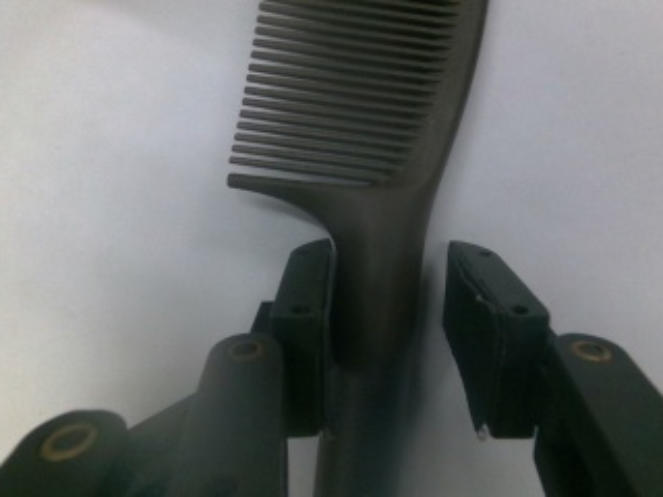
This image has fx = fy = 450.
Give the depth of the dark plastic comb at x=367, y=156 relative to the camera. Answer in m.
approx. 0.089 m

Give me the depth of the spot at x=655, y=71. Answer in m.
approx. 0.102 m

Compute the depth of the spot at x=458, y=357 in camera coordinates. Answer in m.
approx. 0.082 m

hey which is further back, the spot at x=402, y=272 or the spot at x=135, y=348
the spot at x=135, y=348

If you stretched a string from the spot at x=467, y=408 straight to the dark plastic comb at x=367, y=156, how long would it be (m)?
approx. 0.066 m

